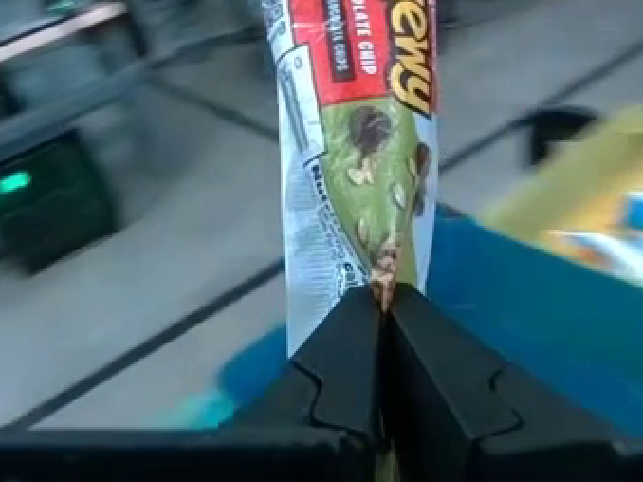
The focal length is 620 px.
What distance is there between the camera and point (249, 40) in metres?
4.189

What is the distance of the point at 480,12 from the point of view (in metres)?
3.919

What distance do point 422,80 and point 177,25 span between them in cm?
430.4

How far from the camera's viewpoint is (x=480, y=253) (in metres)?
0.393

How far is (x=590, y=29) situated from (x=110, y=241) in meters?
2.626

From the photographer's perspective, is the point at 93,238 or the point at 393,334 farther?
the point at 93,238

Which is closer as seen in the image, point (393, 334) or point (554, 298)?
point (393, 334)

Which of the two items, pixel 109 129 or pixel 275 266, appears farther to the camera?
pixel 109 129

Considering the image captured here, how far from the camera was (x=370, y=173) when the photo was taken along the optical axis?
10.5cm

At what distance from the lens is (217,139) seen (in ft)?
10.879

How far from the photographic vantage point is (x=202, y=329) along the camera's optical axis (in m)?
1.973

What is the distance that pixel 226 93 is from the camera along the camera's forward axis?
393.9cm

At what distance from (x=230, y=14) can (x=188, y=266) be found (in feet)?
7.896

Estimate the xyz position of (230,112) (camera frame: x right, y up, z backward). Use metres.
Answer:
(-0.538, 0.759, -3.608)

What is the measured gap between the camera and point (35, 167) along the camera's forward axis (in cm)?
253.3

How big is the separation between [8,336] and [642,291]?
2379mm

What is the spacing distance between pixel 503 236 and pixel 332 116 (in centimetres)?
28.2

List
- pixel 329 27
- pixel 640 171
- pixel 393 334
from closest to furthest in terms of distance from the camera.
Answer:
pixel 393 334 → pixel 329 27 → pixel 640 171

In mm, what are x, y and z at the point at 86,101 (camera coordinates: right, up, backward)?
(-1056, 628, -2735)

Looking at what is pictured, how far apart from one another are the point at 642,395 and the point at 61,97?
2885mm

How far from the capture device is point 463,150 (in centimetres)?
247.3

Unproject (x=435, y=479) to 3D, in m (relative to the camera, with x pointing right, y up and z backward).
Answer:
(0.014, -0.028, -0.074)

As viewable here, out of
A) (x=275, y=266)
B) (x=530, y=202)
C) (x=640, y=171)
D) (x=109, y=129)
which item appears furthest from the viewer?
(x=109, y=129)
